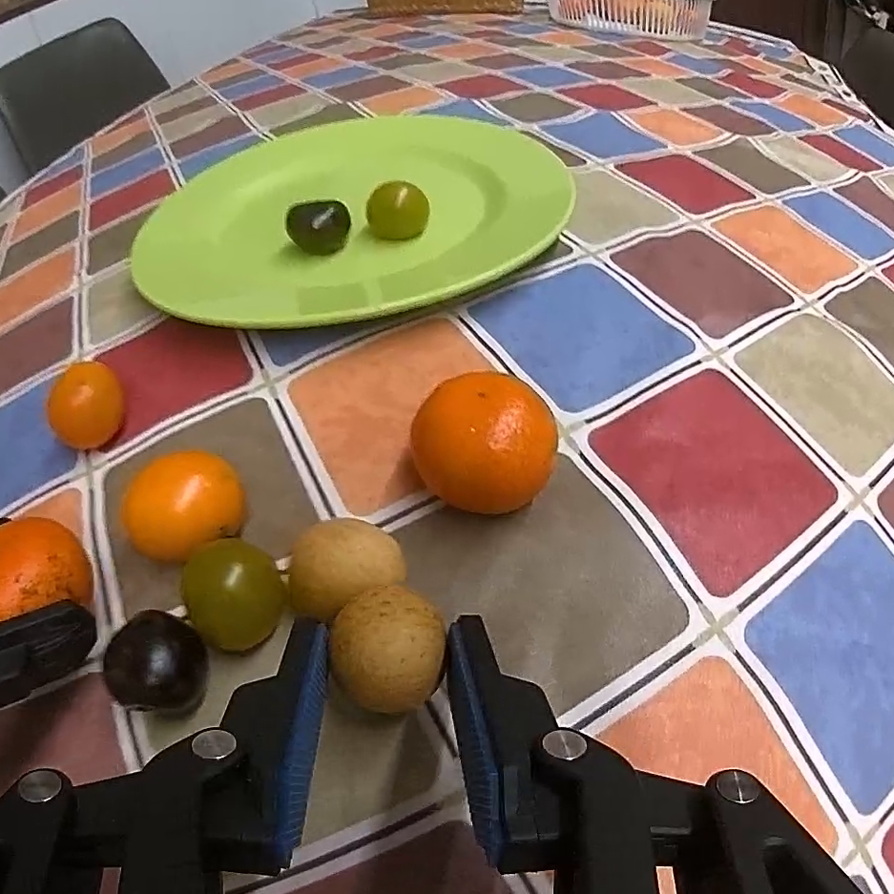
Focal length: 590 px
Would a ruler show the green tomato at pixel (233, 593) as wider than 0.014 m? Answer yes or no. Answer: yes
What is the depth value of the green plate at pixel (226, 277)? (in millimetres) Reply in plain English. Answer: The distance between the lens and the green plate at pixel (226, 277) is 248 mm.
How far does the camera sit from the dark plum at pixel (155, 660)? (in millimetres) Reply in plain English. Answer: The estimated depth of the dark plum at pixel (155, 660) from the camera is 129 mm.
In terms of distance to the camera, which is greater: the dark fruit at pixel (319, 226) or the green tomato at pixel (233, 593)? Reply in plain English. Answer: Checking the dark fruit at pixel (319, 226) against the green tomato at pixel (233, 593), the farther from the camera turns out to be the dark fruit.
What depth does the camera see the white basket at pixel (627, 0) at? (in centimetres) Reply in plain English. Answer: The white basket at pixel (627, 0) is at a depth of 55.5 cm.
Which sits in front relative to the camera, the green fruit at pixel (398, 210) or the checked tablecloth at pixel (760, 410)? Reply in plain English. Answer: Of the green fruit at pixel (398, 210) and the checked tablecloth at pixel (760, 410), the shallower in depth is the checked tablecloth.
